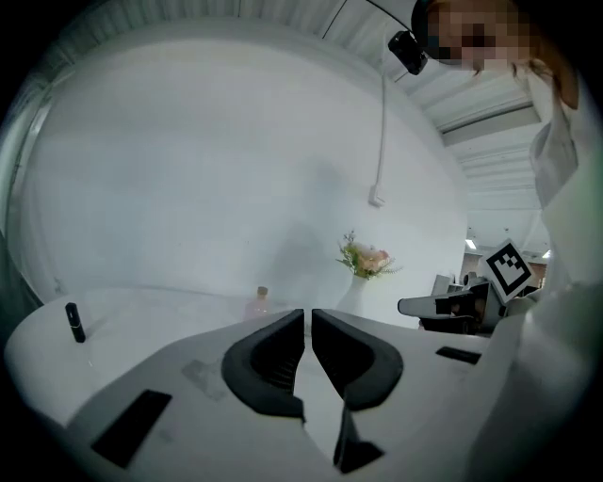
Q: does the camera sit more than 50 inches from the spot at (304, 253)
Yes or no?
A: No.
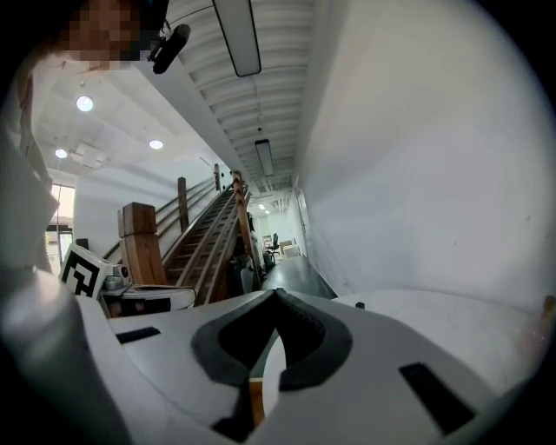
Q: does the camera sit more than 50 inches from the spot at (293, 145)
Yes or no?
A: Yes.
